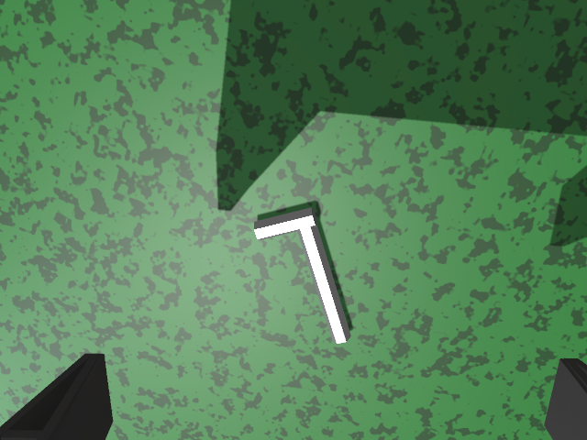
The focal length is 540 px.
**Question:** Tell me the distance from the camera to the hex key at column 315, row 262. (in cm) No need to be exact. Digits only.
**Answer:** 16

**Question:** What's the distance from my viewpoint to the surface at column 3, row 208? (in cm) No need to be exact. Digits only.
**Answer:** 17

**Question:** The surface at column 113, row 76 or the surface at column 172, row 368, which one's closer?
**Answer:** surface at column 113, row 76

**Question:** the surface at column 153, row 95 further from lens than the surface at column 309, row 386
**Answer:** No.

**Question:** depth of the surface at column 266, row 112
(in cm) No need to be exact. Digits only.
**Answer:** 15

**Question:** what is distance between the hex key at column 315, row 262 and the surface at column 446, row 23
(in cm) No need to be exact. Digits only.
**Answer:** 7

